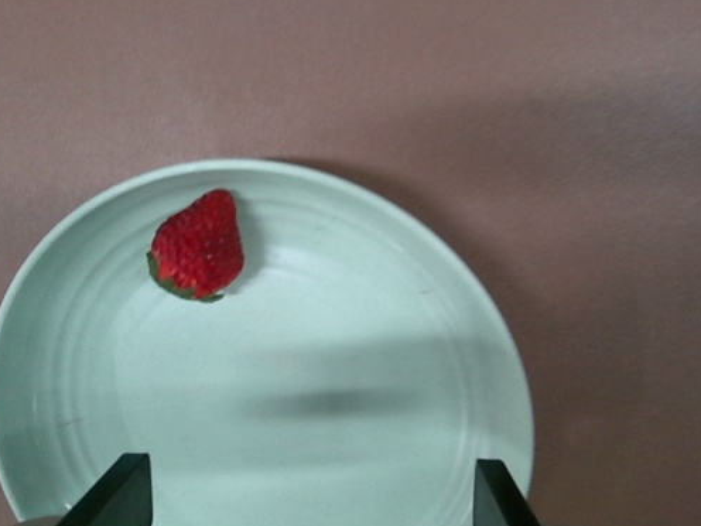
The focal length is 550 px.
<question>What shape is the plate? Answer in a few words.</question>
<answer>Round</answer>
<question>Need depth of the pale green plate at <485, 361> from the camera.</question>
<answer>7.3 inches</answer>
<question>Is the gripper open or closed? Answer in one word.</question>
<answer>Open</answer>
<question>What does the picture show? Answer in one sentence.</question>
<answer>A red strawberry sits on a pale green plate on a brown surface, with the dark tips of a gripper at the bottom edge.</answer>
